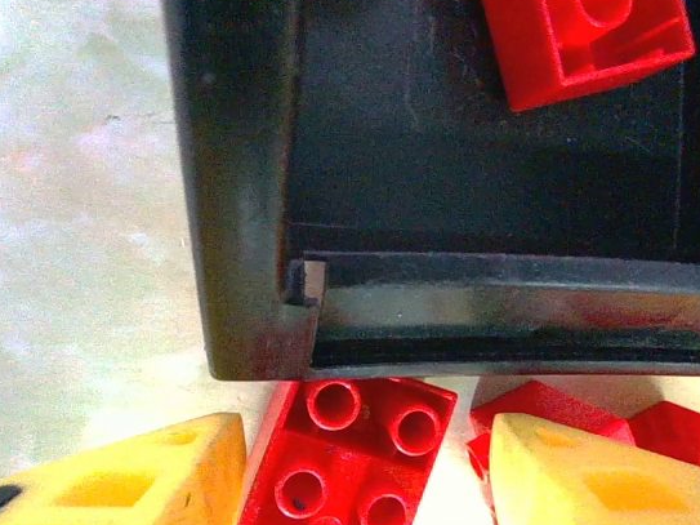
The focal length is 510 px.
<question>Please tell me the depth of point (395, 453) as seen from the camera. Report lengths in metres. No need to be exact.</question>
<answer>0.09</answer>
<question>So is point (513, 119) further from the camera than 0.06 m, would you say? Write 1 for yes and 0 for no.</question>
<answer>1</answer>
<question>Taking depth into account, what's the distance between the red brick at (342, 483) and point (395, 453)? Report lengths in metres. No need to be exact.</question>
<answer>0.01</answer>
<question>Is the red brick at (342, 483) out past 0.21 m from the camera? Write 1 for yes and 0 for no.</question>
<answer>0</answer>
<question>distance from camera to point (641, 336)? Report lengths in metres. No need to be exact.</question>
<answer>0.09</answer>
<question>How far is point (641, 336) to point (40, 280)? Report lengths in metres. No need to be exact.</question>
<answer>0.11</answer>
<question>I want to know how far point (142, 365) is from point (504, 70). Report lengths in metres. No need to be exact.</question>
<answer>0.10</answer>
